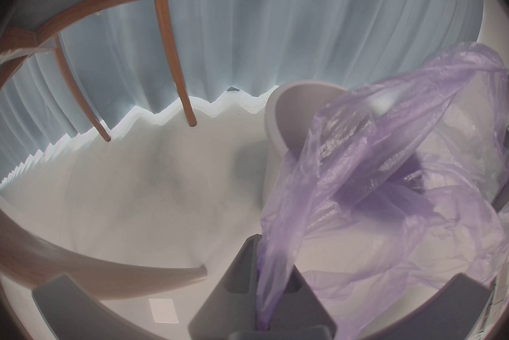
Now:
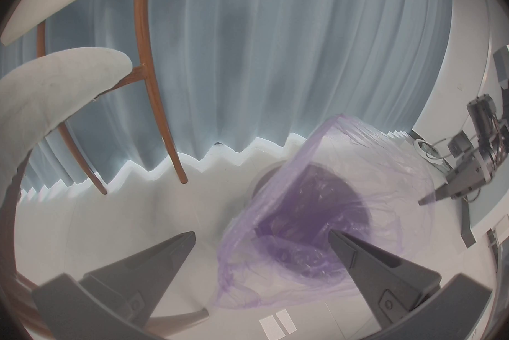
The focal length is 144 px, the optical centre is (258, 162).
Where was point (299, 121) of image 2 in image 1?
[324, 71]
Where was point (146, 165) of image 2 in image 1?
[153, 106]
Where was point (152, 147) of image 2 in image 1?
[160, 86]
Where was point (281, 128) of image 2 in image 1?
[303, 75]
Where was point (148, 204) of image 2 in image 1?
[152, 148]
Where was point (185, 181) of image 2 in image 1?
[194, 124]
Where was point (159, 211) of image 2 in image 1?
[163, 155]
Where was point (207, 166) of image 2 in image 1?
[219, 111]
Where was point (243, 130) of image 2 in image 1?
[261, 70]
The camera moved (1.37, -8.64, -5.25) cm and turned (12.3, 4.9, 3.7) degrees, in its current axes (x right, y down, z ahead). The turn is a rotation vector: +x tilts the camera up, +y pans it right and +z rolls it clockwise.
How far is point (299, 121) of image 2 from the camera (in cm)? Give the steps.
In image 1: (324, 71)
Lens distortion: too large to triangulate
Depth by eye ≈ 73.7 cm
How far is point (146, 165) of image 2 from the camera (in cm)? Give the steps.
In image 1: (153, 106)
Lens distortion: too large to triangulate
Depth by eye ≈ 45.5 cm
